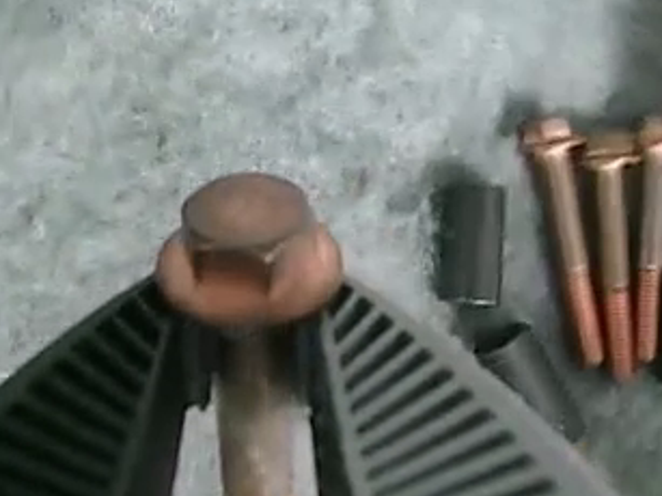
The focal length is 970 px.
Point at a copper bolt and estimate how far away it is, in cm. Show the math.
Position in the image: (613, 152)
Opposite edges: (611, 134), (611, 372)
Size in pixels = 372 - 134 = 238 px
Real size ≈ 7.3 cm
Distance = focal length × real size / size in pixels = 970 × 7.3 / 238 = 29.8 cm
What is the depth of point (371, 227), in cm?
28.4
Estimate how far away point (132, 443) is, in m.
0.10
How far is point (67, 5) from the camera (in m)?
0.27
